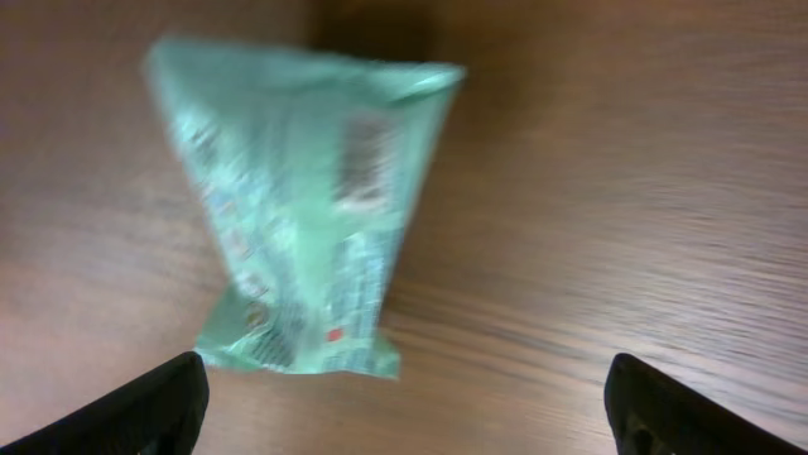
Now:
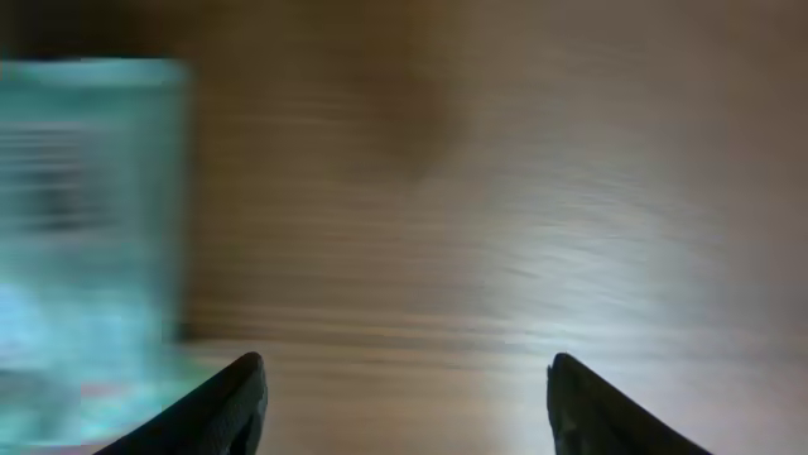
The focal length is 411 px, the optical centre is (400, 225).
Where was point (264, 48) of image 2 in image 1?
[613, 56]
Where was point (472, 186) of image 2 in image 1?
[763, 224]
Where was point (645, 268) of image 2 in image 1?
out of view
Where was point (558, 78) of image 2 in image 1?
out of view
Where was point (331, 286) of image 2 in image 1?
[566, 288]
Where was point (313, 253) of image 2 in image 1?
[564, 254]
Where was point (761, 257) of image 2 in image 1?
out of view
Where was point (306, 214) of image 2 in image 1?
[576, 216]
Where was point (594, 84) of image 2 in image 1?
out of view
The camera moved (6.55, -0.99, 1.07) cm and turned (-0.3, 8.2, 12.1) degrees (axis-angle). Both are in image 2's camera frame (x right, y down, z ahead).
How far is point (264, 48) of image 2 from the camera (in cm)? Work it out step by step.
Match in image 1: (613, 56)
Lens distortion: small
With the camera's turn undone = (613, 56) rotated by (0.3, -8.2, -12.1) degrees = (507, 30)
Disparity in x = 507 - 264 = 243 px
Pixels from centre = 507 - 400 = 107 px
Depth = (focal length · move right - pixels from centre · move ahead) / disparity = (411 · 6.55 - 107 · 1.07) / 243 = (2692.05 - 114.49) / 243 = 2577.56 / 243 = 10.6 cm
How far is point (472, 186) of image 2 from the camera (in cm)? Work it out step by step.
Match in image 1: (763, 224)
Lens distortion: small
With the camera's turn undone = (763, 224) rotated by (0.3, -8.2, -12.1) degrees = (663, 160)
Disparity in x = 663 - 472 = 191 px
Pixels from centre = 663 - 400 = 263 px
Depth = (focal length · move right - pixels from centre · move ahead) / disparity = (411 · 6.55 - 263 · 1.07) / 191 = (2692.05 - 281.41) / 191 = 2410.64 / 191 = 12.6 cm
